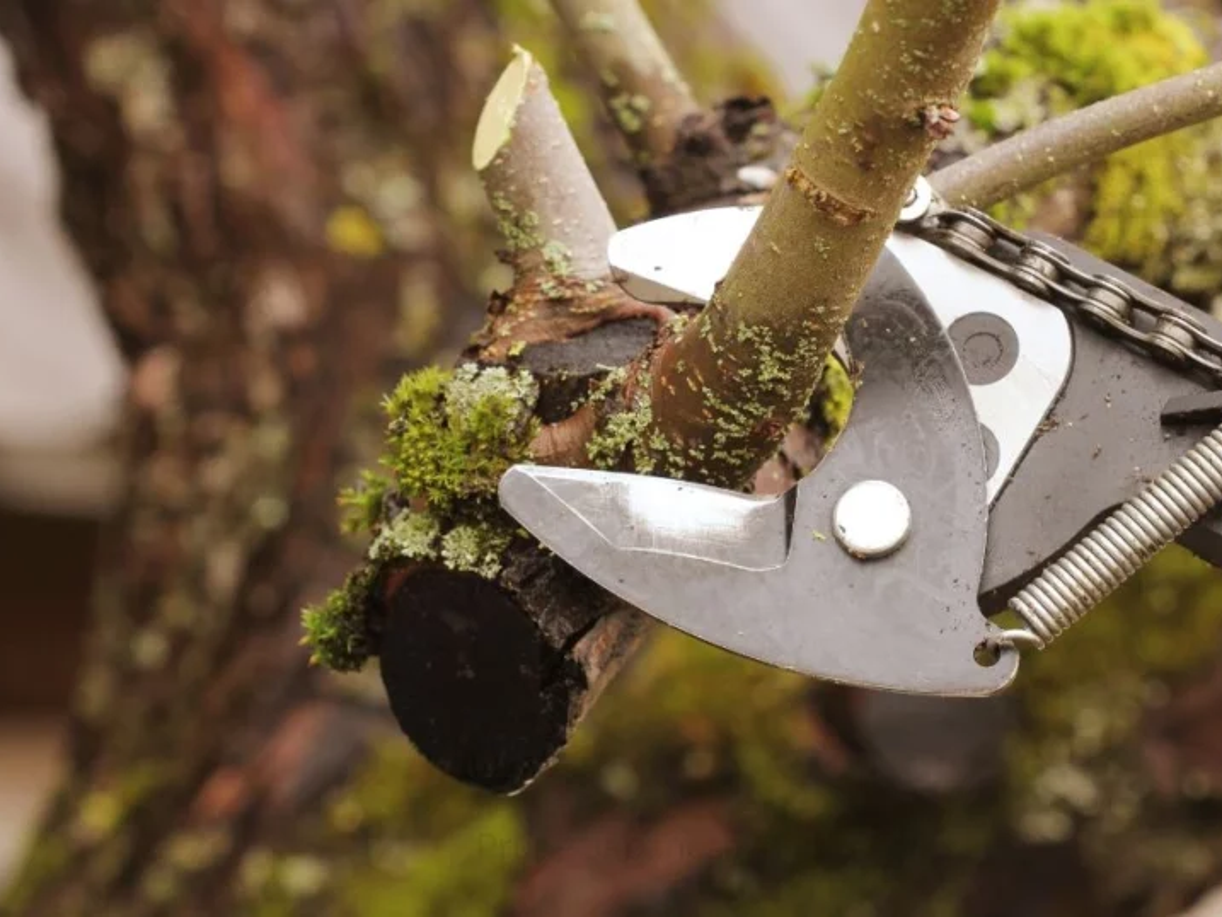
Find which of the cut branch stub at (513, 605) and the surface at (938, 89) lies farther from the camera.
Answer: Looks like the cut branch stub at (513, 605).
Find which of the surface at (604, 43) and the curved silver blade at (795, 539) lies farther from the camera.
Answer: Looks like the surface at (604, 43).
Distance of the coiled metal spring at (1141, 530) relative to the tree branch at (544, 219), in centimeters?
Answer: I'd say 11.8 centimeters.
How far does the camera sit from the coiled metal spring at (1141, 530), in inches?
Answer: Estimated at 13.8 inches.
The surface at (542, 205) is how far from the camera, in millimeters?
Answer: The depth is 391 millimeters.
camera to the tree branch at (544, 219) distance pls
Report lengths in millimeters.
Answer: 392 millimeters or so.
